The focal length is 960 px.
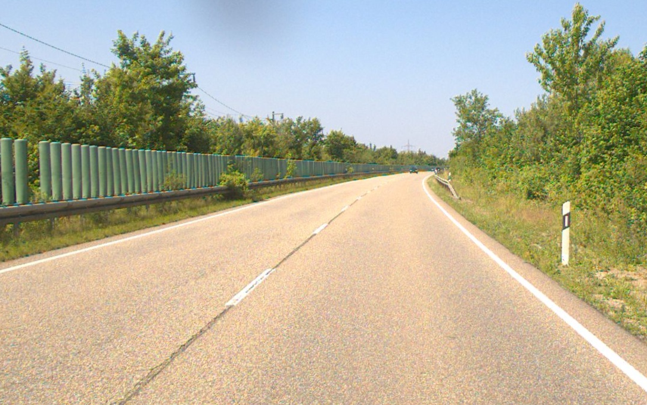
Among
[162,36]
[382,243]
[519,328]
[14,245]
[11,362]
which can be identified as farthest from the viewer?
[162,36]

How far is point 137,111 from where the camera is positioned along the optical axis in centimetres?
3694

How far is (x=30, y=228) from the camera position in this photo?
65.2 feet

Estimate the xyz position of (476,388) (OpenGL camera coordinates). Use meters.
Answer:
(1.09, -1.26, -6.79)

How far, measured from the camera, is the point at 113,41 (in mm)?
42308

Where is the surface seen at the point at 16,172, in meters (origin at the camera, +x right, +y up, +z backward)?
(-5.95, 0.58, -19.37)

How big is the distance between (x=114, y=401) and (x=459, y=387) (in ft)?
7.76

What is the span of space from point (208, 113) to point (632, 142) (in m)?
29.8

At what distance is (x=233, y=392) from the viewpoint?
6.63m

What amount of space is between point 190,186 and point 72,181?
41.5ft

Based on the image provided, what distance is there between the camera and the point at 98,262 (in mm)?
15273

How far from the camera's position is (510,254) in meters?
17.6

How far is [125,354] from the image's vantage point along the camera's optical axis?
791 cm

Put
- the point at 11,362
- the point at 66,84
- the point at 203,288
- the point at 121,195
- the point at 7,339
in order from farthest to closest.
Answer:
1. the point at 66,84
2. the point at 121,195
3. the point at 203,288
4. the point at 7,339
5. the point at 11,362

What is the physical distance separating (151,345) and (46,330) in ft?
4.44

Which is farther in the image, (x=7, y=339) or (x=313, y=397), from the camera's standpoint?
(x=7, y=339)

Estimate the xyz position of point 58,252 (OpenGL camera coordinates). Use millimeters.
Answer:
(-4506, -813, -17002)

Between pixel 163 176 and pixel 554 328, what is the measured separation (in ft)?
74.4

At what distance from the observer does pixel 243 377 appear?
23.5ft

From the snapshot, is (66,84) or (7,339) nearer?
(7,339)

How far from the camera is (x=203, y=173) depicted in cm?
3701

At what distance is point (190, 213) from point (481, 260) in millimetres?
14982

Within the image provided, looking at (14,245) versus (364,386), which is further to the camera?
(14,245)
